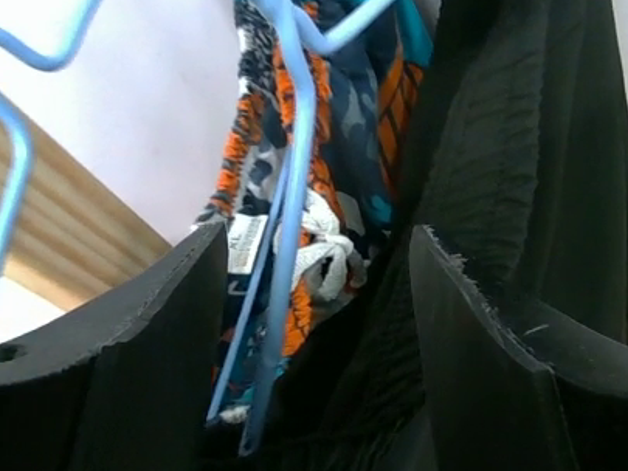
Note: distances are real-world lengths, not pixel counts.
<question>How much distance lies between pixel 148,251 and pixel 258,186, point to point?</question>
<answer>54mm</answer>
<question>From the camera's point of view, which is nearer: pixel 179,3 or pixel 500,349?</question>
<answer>Pixel 500,349</answer>
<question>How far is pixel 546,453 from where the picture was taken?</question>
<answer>69mm</answer>
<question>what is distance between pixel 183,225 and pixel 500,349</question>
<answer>558mm</answer>
